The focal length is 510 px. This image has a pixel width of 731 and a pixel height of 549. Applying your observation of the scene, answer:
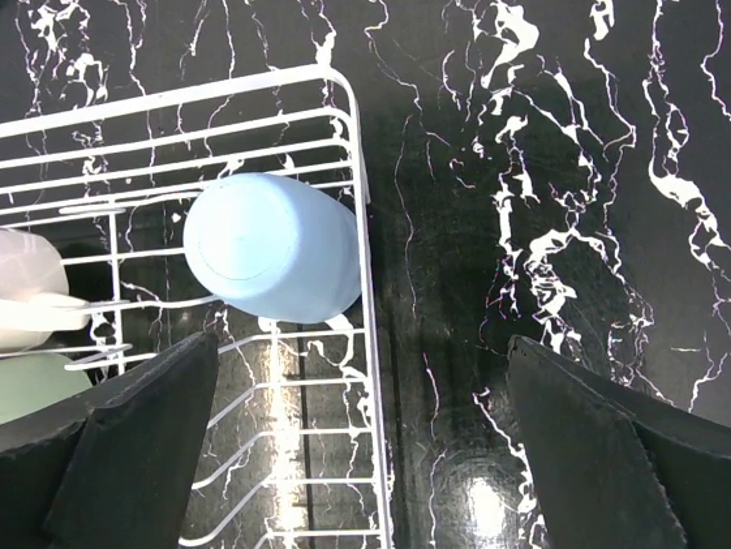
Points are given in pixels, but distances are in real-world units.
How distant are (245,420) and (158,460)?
0.24 meters

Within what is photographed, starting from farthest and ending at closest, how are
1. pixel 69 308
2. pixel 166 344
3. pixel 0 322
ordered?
1. pixel 166 344
2. pixel 69 308
3. pixel 0 322

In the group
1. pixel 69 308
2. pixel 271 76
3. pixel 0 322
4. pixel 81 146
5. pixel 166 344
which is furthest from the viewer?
pixel 81 146

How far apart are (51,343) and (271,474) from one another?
0.19 metres

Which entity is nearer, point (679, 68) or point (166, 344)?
point (679, 68)

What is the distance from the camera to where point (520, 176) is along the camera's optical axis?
318 millimetres

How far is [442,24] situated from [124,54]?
235 mm

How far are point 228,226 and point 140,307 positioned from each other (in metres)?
0.19

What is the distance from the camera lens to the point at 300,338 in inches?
13.21

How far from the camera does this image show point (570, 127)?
0.32 m

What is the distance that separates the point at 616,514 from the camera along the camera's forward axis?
0.08 metres

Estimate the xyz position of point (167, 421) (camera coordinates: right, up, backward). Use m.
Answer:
(-0.044, -0.033, -0.113)

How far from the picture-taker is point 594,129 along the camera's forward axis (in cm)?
31.2

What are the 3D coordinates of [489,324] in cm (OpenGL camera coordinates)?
(7.6, -3.1, -31.4)

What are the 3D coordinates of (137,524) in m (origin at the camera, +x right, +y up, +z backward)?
(-0.045, -0.049, -0.099)

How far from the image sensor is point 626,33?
0.31m

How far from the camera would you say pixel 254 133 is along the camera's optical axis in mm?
354

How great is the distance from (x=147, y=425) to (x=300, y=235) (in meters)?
0.12

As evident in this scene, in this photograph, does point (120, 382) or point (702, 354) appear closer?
point (120, 382)

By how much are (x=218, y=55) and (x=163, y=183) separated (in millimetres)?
99

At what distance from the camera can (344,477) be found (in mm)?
322

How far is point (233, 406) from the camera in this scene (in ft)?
1.11

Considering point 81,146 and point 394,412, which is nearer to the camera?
point 394,412
